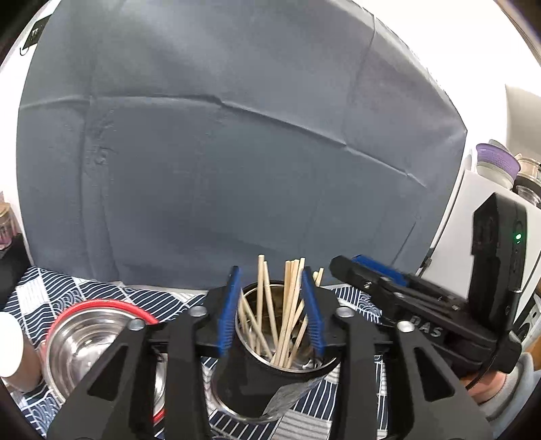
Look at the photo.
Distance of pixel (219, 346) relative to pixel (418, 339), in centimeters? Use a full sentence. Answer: The Euclidean distance from pixel (418, 339) to pixel (219, 346) measures 7.6 centimeters.
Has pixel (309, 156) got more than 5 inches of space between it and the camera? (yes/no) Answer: Yes.
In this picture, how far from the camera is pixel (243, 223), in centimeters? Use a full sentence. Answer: Seen from the camera, pixel (243, 223) lies at a depth of 32.0 centimeters.
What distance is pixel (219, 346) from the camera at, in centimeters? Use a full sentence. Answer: The camera sees pixel (219, 346) at a depth of 6.5 centimeters.
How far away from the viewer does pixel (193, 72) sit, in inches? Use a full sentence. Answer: Relative to the camera, pixel (193, 72) sits at a depth of 7.8 inches.
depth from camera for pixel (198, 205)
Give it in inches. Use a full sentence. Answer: The camera sees pixel (198, 205) at a depth of 11.2 inches.
